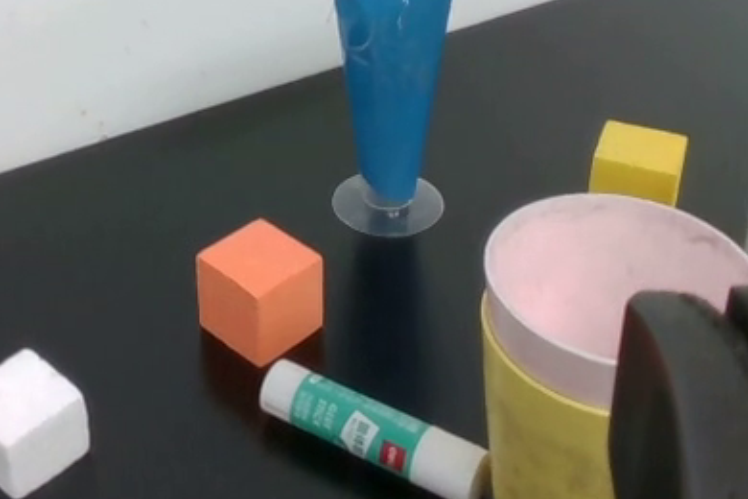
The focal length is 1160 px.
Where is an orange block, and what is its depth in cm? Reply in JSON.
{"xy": [257, 277], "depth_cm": 44.9}
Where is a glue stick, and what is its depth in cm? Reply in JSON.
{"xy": [411, 450], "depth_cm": 39.4}
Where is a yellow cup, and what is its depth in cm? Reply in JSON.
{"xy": [543, 436], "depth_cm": 33.0}
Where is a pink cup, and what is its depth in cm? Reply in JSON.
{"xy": [564, 260], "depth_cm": 36.9}
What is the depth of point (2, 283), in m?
0.519
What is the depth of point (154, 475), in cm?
41.5
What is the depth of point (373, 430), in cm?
40.0
